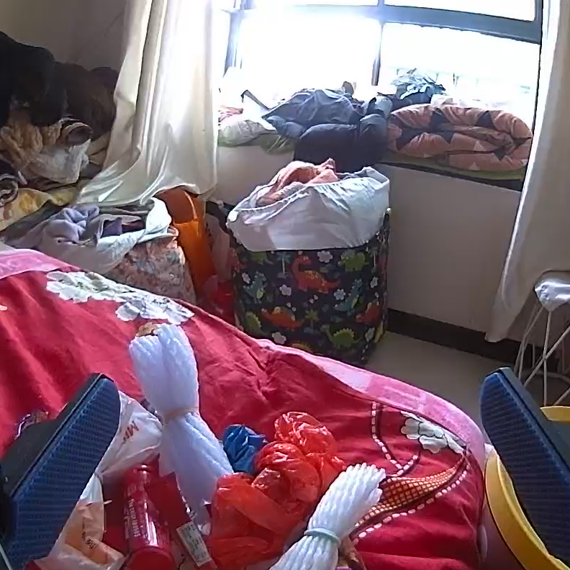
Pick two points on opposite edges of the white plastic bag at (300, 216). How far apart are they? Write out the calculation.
Real size ≈ 50.2 cm
Edges: (229, 229), (388, 202)
Size in the image = √((388 - 229)² + (229 - 202)²) = 161 px
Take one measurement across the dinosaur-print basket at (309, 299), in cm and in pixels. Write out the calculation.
Real size ≈ 50.3 cm
Edges: (234, 293), (387, 287)
Size in the image = √((387 - 234)² + (293 - 287)²) = 153 px
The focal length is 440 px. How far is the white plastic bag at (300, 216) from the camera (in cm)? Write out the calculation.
Distance = focal length × real size / size in the image = 440 × 50.2 / 161 = 137.2 cm
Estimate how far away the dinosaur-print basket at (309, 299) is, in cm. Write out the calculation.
Distance = focal length × real size / size in the image = 440 × 50.3 / 153 = 144.7 cm
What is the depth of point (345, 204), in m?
1.272
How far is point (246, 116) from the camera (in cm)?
190.0
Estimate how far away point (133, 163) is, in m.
1.714
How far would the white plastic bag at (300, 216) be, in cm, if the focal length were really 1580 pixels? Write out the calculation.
Distance = focal length × real size / size in the image = 1580 × 50.2 / 161 = 492.6 cm
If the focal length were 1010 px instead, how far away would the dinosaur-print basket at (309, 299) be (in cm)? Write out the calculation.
Distance = focal length × real size / size in the image = 1010 × 50.3 / 153 = 332.0 cm
